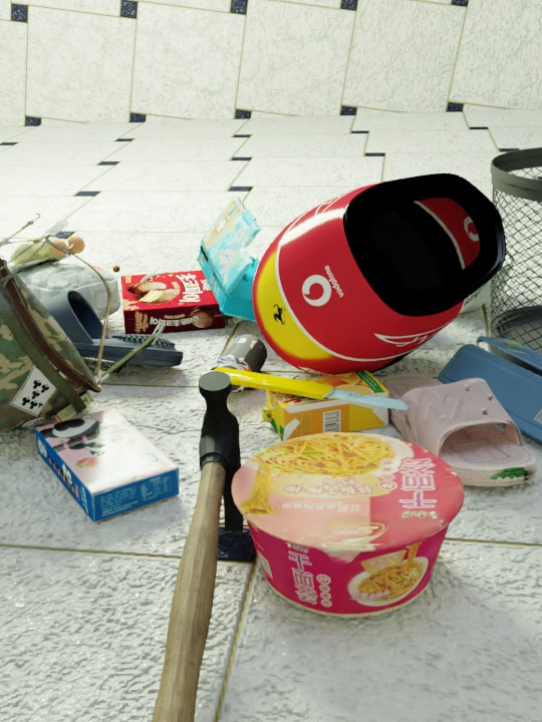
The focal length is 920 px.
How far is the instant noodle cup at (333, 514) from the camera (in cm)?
72.7
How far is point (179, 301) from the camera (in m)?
1.271
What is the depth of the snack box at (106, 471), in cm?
88.1
